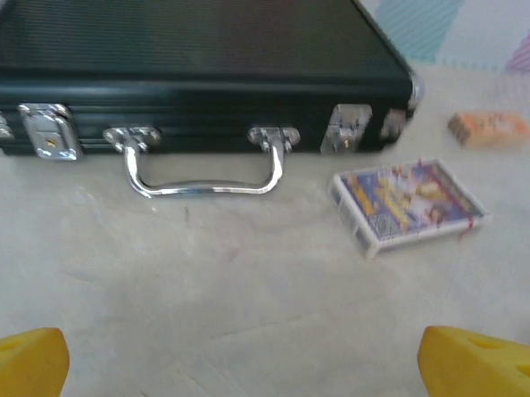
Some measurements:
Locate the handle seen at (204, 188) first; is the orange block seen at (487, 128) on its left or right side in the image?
right
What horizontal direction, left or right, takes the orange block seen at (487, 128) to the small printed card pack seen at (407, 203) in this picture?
left
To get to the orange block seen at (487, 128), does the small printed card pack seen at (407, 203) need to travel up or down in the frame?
up
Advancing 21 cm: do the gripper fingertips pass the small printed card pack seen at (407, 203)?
yes
